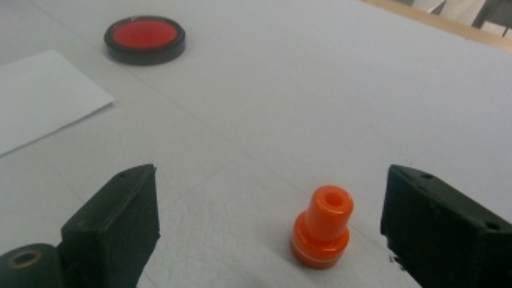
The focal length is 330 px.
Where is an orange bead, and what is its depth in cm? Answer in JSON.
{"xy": [320, 240], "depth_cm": 14.5}
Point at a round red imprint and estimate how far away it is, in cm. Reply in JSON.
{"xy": [142, 35], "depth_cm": 27.7}
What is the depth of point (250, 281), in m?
0.147
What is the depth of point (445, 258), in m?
0.074
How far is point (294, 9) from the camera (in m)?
0.364
